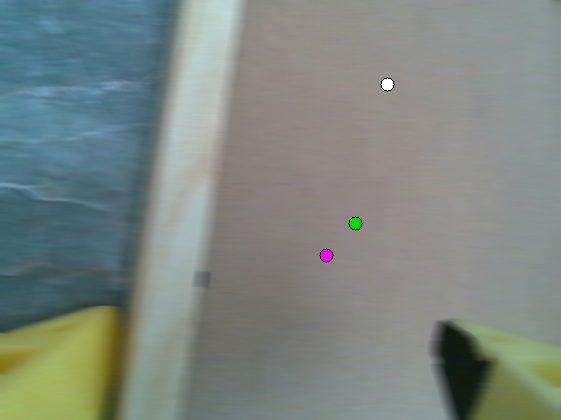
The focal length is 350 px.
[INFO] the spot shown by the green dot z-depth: 0.137 metres
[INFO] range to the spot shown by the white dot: 0.146 metres
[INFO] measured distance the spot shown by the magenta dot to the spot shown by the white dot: 0.078 metres
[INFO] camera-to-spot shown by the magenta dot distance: 0.129 metres
